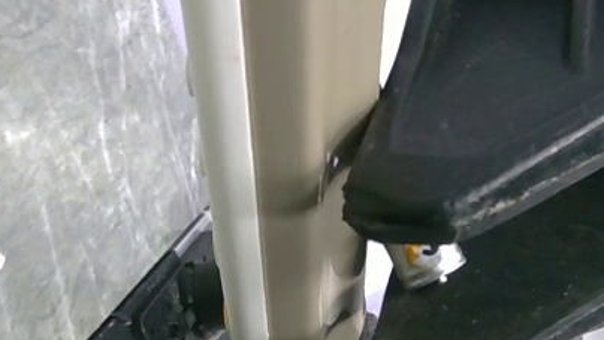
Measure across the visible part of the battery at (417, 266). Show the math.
Physical span ≈ 1.1 cm
Opposite edges: (393, 266), (462, 266)
Span in pixels = 462 − 393 = 69 px
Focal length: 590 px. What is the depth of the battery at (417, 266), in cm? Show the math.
Depth = focal length × physical span ÷ span in pixels = 590 × 1.1 ÷ 69 = 9.4 cm
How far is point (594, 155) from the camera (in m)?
0.064
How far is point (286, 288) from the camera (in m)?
0.086
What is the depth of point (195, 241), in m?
0.570
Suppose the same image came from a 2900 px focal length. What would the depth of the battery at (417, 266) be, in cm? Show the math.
Depth = focal length × physical span ÷ span in pixels = 2900 × 1.1 ÷ 69 = 46.2 cm
